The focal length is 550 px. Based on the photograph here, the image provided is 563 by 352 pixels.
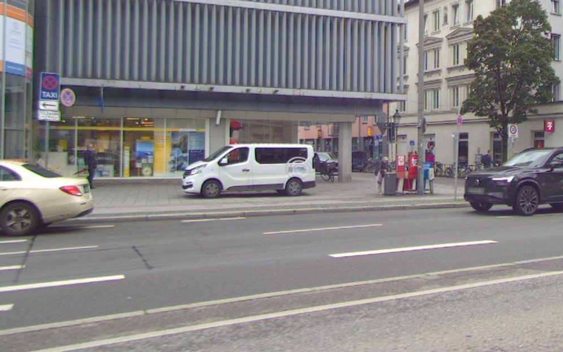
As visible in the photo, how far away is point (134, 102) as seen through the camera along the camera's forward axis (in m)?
26.8

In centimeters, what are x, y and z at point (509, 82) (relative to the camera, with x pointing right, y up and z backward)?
(1351, 526, -3102)

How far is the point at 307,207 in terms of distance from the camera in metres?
15.2

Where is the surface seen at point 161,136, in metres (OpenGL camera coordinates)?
(-5.69, 1.87, -28.18)

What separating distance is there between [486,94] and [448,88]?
321 inches

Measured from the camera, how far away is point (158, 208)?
15.2m

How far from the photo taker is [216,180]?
20.8 m

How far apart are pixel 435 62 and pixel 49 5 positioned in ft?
99.5

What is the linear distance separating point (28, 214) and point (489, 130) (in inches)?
1377

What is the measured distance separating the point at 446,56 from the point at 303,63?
832 inches

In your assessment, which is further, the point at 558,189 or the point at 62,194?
the point at 558,189

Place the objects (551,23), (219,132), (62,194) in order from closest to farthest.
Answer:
(62,194) < (219,132) < (551,23)

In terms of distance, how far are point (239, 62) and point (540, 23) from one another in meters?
19.3

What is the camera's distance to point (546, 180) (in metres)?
13.5

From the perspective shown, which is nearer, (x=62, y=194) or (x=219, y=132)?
(x=62, y=194)

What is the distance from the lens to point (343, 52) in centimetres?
2862

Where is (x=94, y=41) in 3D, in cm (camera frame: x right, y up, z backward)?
(-828, 586, -2630)

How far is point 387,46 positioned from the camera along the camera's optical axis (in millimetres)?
28386

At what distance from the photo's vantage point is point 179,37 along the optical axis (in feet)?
88.3

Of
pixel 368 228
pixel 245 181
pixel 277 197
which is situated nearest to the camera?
pixel 368 228

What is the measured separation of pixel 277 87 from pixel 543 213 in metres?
16.7

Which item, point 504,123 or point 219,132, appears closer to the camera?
point 219,132

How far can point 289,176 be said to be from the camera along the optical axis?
2175cm
